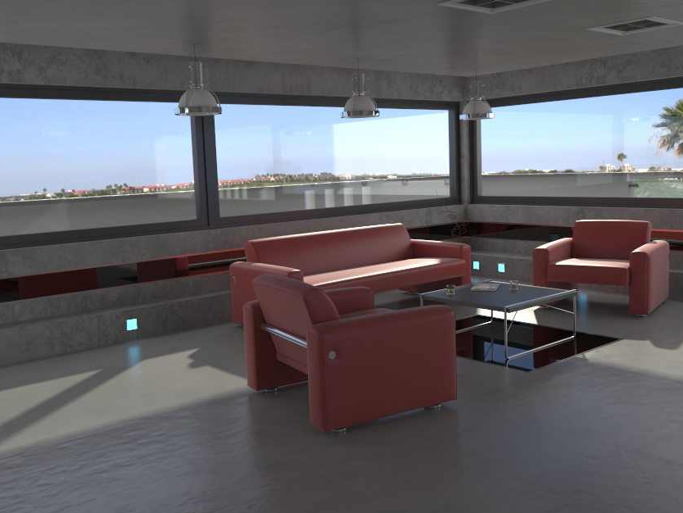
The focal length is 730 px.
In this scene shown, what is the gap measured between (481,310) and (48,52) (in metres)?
5.01

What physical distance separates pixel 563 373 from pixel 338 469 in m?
2.32

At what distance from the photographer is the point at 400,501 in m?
3.51

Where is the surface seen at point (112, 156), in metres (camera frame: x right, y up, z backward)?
(-2.31, 1.00, -7.31)

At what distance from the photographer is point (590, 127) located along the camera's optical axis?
30.3 ft

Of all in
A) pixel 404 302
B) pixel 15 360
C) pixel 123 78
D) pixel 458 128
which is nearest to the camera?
pixel 15 360

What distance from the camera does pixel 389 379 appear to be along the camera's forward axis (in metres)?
4.53

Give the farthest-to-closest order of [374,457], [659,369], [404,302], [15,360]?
1. [404,302]
2. [15,360]
3. [659,369]
4. [374,457]

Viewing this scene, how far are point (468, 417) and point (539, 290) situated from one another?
231 cm

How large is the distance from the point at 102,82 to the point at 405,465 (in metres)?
4.97

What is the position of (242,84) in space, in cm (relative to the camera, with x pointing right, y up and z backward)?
(-110, 191, -806)

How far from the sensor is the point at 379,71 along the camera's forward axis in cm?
938

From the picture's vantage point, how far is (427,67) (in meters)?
7.97

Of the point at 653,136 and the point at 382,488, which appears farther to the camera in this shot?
the point at 653,136

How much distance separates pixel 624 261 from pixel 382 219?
125 inches

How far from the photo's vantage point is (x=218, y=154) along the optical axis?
26.6ft

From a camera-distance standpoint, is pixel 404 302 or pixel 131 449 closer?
pixel 131 449

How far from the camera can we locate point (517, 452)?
4041 millimetres

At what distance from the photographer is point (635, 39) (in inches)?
258

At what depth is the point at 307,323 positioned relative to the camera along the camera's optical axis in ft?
14.8

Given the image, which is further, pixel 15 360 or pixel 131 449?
pixel 15 360

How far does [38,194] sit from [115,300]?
1261mm

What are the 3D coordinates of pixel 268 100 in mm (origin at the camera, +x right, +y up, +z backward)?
(-852, 1812, -8413)
